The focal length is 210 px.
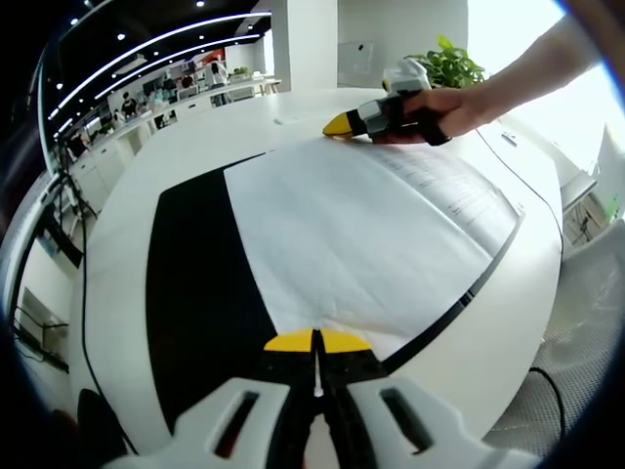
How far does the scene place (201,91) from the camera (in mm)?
2920

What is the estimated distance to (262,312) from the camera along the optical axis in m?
0.13

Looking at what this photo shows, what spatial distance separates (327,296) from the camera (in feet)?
0.45

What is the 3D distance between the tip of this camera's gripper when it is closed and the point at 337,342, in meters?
0.03

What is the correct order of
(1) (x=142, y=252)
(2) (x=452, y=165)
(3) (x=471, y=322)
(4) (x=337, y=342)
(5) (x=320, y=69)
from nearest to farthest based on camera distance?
1. (4) (x=337, y=342)
2. (3) (x=471, y=322)
3. (1) (x=142, y=252)
4. (2) (x=452, y=165)
5. (5) (x=320, y=69)

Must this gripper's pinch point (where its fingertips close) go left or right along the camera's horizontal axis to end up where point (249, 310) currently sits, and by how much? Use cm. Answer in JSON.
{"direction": "left", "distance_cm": 5.0}

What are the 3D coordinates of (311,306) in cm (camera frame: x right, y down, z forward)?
(-0.3, 4.8, 13.4)

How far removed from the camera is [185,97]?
8.418 ft

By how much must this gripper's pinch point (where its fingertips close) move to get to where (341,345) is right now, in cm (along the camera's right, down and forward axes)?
(0.9, -0.6, -2.9)

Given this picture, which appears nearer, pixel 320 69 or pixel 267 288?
pixel 267 288

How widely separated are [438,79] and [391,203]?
78.1 cm

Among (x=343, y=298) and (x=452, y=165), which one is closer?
(x=343, y=298)

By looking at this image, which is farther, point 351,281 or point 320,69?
point 320,69

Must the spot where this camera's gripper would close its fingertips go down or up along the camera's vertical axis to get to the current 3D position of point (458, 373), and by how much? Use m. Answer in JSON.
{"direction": "down", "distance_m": 0.036}

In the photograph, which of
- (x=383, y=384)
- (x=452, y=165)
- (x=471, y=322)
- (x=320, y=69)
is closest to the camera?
(x=383, y=384)

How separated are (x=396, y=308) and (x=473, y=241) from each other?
4.32 inches

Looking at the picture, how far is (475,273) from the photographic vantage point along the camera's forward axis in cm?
13.6

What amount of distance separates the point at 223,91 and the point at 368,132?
227.1 centimetres

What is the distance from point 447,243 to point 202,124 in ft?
2.35

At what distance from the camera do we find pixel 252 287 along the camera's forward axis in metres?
0.14

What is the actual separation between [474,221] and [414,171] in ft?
0.33

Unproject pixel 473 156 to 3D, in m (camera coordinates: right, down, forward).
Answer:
(0.340, -0.168, 0.325)

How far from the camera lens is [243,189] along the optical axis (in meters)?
0.23

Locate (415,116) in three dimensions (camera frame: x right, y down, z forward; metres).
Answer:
(0.141, -0.166, 0.231)

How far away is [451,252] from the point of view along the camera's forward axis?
15.2 centimetres

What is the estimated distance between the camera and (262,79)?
2129 millimetres

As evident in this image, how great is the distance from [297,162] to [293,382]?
0.26 meters
